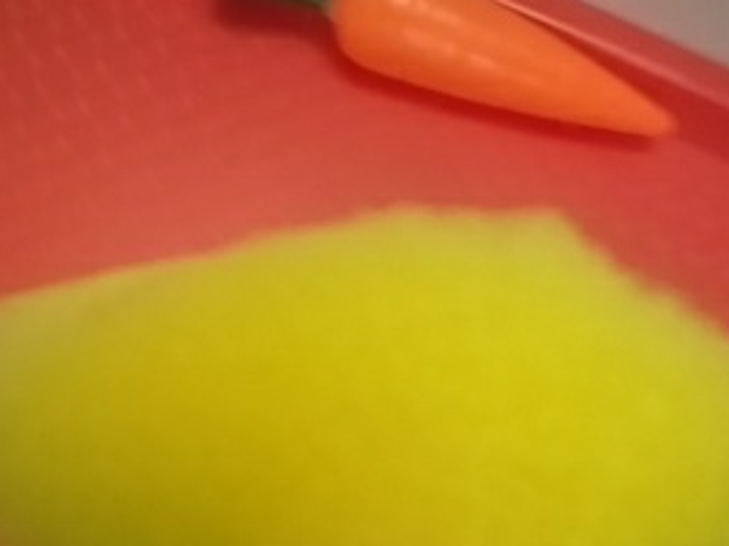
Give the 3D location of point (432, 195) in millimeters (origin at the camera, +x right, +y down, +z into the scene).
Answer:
(17, -20, 230)

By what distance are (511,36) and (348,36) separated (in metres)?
0.040

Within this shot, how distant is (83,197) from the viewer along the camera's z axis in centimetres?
22.2

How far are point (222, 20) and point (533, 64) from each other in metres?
0.078

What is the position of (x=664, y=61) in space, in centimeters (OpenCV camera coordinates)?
(7.6, -5.5, 23.0)

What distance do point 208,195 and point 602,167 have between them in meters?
0.100

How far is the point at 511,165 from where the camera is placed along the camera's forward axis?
0.768 feet

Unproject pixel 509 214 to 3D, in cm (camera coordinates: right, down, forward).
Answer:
(3.6, -1.5, 23.0)

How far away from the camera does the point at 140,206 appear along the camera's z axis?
0.730 ft

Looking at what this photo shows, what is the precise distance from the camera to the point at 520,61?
0.224m

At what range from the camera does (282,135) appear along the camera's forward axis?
9.06 inches

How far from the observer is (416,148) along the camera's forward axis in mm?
233

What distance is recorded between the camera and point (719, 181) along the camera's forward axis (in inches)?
9.39

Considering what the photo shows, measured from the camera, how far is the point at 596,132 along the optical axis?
0.782 ft

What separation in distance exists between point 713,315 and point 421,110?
93 millimetres

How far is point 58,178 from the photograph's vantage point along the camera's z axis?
222 millimetres
